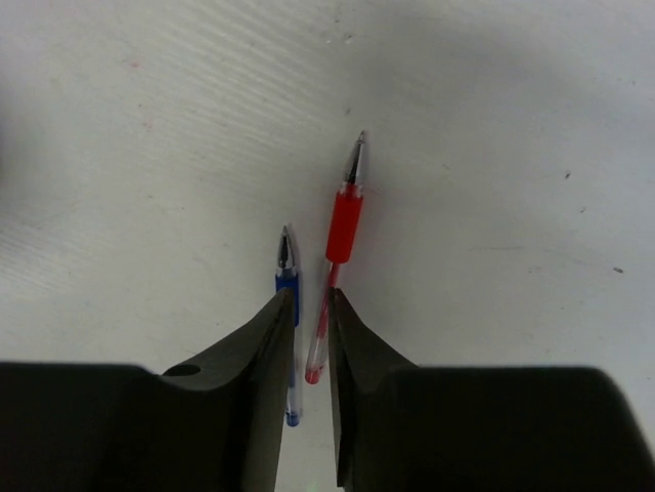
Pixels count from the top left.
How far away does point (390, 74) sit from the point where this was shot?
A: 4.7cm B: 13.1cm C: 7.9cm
B: 13.1cm
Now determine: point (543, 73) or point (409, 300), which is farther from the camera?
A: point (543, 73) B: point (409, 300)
B: point (409, 300)
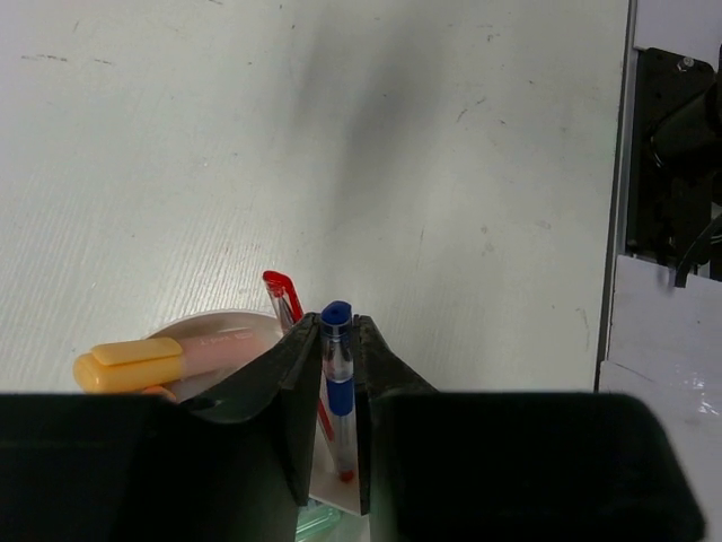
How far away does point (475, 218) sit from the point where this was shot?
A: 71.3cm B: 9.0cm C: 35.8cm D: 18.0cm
C: 35.8cm
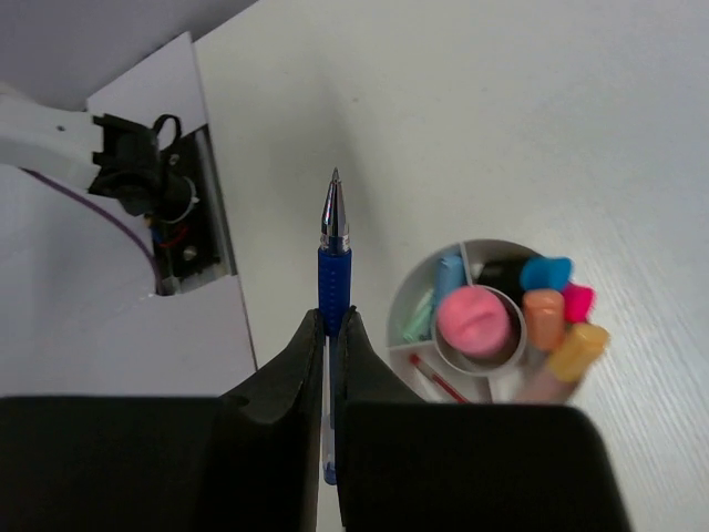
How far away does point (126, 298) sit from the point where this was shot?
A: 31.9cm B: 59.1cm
B: 59.1cm
